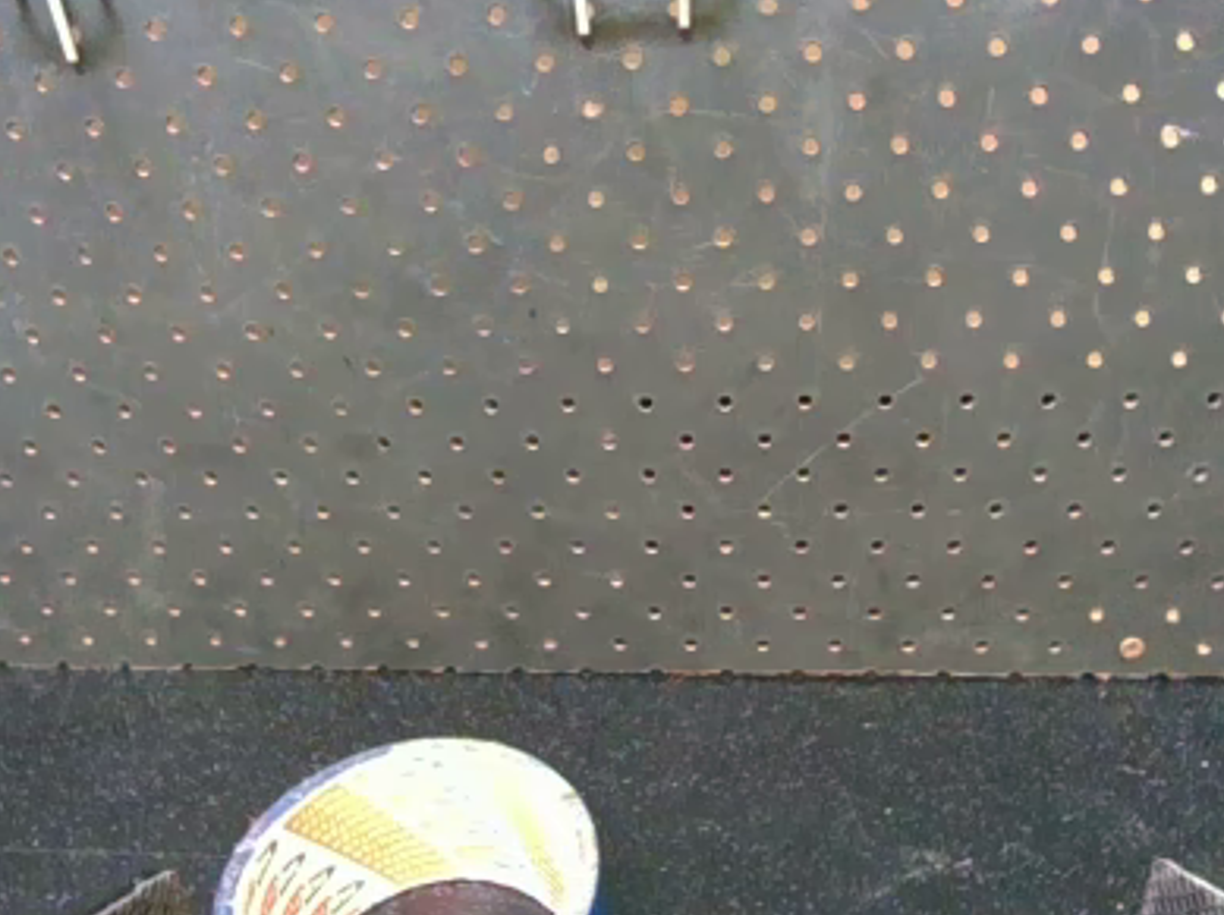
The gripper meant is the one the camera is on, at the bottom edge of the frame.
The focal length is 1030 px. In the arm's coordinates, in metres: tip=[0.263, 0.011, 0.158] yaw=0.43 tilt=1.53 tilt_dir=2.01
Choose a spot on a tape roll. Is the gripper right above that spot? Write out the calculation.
Tape roll: pixel (407, 897)
Going straight down, the gripper lands: below the image
Offset right in the image ≈ -0.082 m
Offset up in the image ≈ 0.135 m
Image right, in the arm's axes = (cos(yaw), sin(yaw)) = (cos(0.43), sin(0.43)) = (0.909, 0.417)
Image up, in the arm's axes = (-sin(yaw), cos(yaw)) = (-0.417, 0.909)
Move = offset right × image right + offset up × image up = -0.082 × (0.909, 0.417) + 0.135 × (-0.417, 0.909) = (-0.131, 0.089) m
Goal = tip + move = (0.263, 0.011) + (-0.131, 0.089) = (0.132, 0.100) m
Length of the move = √((-0.131)² + 0.089²) = 0.158 m
Lined up (within 0.02 m)? 0.158 ≥ 0.02, so no
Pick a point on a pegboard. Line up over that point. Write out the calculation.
Pegboard: pixel (932, 331)
Going straight down, the gripper lands: below the image
Offset right in the image ≈ 0.075 m
Offset up in the image ≈ 0.244 m
Image right, in the arm's axes = (cos(yaw), sin(yaw)) = (cos(0.43), sin(0.43)) = (0.909, 0.417)
Image up, in the arm's axes = (-sin(yaw), cos(yaw)) = (-0.417, 0.909)
Move = offset right × image right + offset up × image up = 0.075 × (0.909, 0.417) + 0.244 × (-0.417, 0.909) = (-0.034, 0.253) m
Goal = tip + move = (0.263, 0.011) + (-0.034, 0.253) = (0.229, 0.264) m
Length of the move = √((-0.034)² + 0.253²) = 0.255 m
Lined up before moving (within 0.02 m)? 0.255 ≥ 0.02, so no
